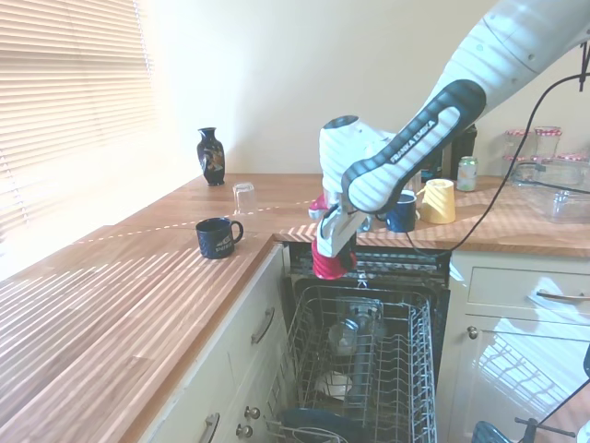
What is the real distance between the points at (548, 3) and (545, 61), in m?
0.069
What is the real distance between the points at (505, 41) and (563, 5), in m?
0.064
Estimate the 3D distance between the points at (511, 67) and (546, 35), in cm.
4.7
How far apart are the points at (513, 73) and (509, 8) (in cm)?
7.7
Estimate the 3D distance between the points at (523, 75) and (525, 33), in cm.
5.3
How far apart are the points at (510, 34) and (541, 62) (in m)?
0.058
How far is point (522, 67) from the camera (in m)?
0.470
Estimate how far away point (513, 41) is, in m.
0.456
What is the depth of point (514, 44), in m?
0.456
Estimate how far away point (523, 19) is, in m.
0.444
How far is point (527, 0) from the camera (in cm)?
43.9
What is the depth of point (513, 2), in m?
0.450
